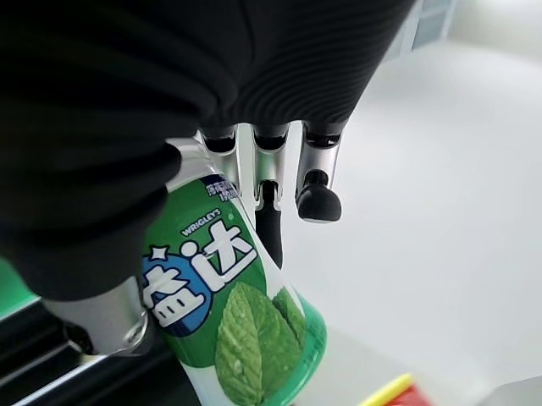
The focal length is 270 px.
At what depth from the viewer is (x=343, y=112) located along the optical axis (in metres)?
0.09

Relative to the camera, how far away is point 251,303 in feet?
0.30

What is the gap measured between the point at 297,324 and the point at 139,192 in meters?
0.07

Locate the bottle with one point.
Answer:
[229, 312]

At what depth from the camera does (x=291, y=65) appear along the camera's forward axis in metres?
0.06

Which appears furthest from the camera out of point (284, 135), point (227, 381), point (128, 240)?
point (284, 135)

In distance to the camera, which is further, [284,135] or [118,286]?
[284,135]

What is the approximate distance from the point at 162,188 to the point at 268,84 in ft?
0.12

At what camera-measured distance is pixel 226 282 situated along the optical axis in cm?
9.1

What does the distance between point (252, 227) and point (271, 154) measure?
4.8 cm

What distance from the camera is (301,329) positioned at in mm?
95

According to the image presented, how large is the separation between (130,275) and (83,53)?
50mm

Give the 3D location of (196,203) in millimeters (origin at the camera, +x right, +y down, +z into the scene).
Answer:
(-21, -4, 92)

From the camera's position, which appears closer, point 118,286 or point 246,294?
point 118,286

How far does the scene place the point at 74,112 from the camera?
0.04 metres

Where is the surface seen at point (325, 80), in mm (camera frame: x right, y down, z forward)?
(18, -35, 69)

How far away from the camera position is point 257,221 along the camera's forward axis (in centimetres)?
15.1

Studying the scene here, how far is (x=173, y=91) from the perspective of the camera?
4.9 centimetres
